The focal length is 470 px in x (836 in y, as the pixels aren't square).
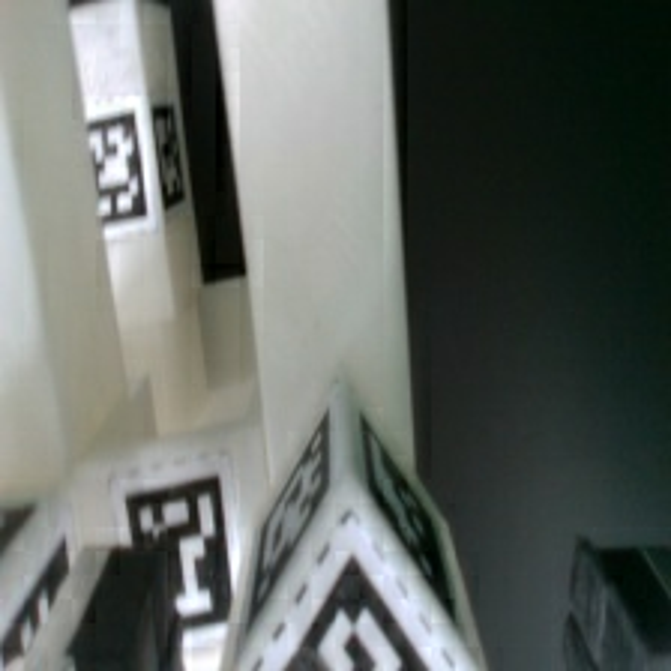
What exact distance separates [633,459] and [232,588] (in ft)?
0.630

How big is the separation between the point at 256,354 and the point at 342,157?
2.7 cm

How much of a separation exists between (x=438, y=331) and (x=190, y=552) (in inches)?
5.13

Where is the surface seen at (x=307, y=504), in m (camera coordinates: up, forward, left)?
(-0.016, 0.075, 0.005)

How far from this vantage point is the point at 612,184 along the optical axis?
0.194m

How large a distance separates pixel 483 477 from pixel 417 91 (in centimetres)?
9.9

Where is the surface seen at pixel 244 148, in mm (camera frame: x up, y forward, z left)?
(19, 87, 18)

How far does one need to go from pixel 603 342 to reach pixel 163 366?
17.8cm

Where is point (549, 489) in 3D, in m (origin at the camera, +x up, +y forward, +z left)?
(-0.040, 0.213, -0.094)

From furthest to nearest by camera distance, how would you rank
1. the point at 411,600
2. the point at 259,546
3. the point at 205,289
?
the point at 205,289 → the point at 259,546 → the point at 411,600

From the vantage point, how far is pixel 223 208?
18.9 cm

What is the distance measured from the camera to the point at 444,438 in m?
0.209

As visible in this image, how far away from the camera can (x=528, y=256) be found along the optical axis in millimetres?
197

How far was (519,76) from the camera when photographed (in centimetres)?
18.7

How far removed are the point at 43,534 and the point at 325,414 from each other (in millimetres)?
51

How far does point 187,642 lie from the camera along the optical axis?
0.099 metres

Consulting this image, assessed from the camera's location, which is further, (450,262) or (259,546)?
(450,262)

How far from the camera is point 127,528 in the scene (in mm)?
95

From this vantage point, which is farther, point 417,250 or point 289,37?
point 417,250

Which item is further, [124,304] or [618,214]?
[618,214]

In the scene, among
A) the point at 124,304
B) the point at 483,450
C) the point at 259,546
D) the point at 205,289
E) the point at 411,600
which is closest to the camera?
the point at 411,600

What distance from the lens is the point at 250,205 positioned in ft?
0.291

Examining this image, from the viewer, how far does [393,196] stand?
8.8cm
